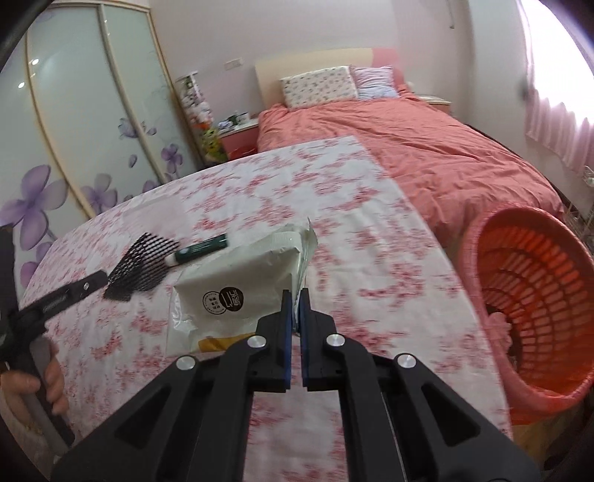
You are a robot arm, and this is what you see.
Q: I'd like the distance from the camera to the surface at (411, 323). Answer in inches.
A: 5.8 in
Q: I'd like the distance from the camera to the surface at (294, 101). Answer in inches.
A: 70.2 in
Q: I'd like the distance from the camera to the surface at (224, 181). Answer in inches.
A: 15.3 in
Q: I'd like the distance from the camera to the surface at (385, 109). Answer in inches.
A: 57.5 in
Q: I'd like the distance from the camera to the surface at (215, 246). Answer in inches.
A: 10.0 in
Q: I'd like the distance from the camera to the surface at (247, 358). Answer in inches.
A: 2.6 in
